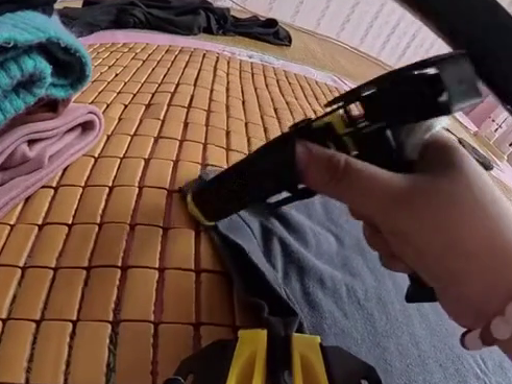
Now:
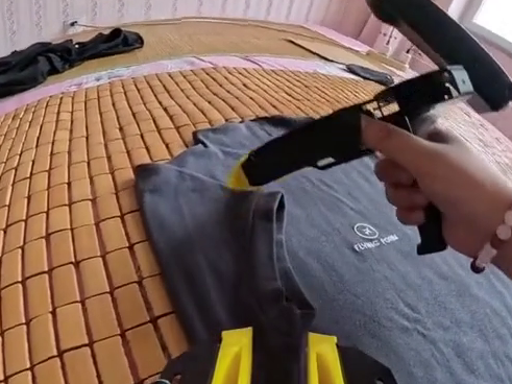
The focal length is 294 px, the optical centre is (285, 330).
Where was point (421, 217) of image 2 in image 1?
moved
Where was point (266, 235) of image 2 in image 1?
moved
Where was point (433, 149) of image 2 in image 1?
moved
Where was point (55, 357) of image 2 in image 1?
[190, 271]
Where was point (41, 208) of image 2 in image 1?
[197, 138]
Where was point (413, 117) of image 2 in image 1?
moved
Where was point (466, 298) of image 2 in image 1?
out of view
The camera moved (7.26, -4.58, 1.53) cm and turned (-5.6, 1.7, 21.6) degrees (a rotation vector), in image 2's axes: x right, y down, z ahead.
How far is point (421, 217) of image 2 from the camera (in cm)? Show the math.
Same point in image 1: it moved, so can't triangulate
Estimated depth ~ 18.6 cm
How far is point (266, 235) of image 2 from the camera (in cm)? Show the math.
Same point in image 1: it moved, so can't triangulate
Estimated depth ~ 22.5 cm
